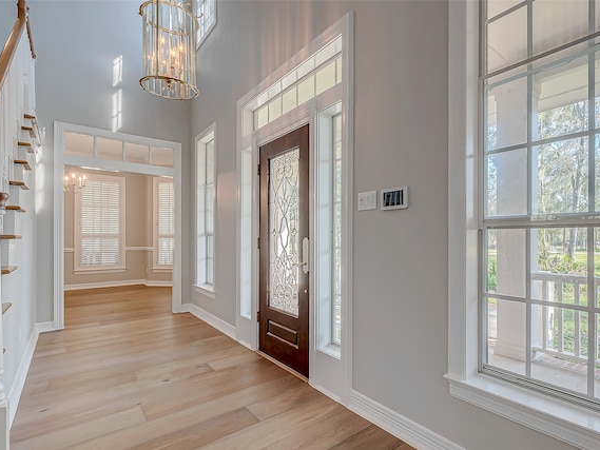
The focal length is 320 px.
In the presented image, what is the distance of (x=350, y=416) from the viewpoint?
2.10m

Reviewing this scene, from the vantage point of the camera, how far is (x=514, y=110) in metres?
1.59

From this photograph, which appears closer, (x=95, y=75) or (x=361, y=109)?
(x=361, y=109)

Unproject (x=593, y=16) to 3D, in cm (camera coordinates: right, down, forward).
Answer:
(120, -86, 137)

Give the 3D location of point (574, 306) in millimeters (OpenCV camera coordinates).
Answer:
(1142, 339, 1386)

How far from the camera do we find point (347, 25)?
2212 millimetres

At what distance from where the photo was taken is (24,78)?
2.79 meters

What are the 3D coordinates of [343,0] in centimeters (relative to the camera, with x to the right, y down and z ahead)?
(30, -157, 227)

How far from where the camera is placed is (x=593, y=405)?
1.32m

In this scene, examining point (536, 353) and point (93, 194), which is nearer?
point (536, 353)

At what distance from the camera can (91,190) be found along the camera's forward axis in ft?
22.4

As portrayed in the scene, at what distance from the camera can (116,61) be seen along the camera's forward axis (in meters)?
4.43

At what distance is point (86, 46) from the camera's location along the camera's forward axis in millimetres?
4225

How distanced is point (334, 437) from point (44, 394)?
83.4 inches

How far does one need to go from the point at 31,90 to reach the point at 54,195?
1288 millimetres

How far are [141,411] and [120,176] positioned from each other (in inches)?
246

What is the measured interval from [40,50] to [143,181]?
3.71m

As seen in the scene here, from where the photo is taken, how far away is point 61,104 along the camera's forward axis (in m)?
4.00

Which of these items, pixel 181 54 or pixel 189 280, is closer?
pixel 181 54

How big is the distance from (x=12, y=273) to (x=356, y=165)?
243 cm

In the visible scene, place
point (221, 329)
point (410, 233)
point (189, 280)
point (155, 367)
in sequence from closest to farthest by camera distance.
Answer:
point (410, 233), point (155, 367), point (221, 329), point (189, 280)

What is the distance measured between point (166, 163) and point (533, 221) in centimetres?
687

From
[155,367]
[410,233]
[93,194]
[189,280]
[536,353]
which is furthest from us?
[93,194]
